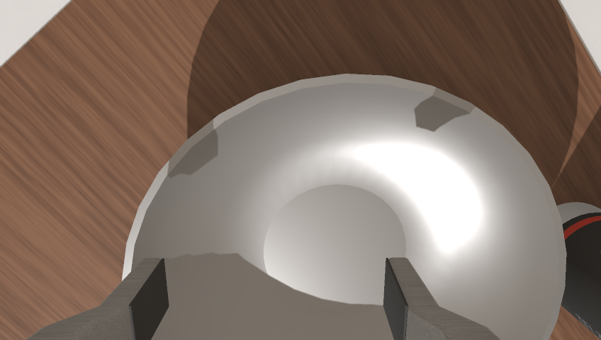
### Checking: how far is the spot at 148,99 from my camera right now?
~0.185 meters

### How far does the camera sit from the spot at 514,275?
~0.183 meters

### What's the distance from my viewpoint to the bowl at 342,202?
~0.198 meters

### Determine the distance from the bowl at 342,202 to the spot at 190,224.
~0.072 meters

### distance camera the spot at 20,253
~0.202 meters

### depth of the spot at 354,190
~0.196 meters

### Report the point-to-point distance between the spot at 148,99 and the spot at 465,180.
~0.148 meters

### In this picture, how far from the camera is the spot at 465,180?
~0.181 meters

